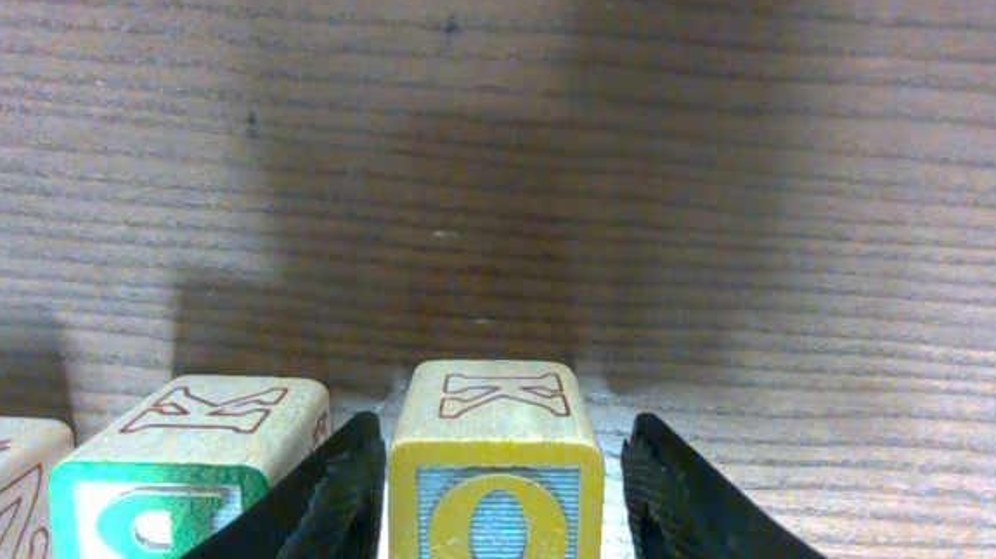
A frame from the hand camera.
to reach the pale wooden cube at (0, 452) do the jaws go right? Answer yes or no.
no
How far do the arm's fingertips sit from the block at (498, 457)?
I'd put it at 2.0 cm.
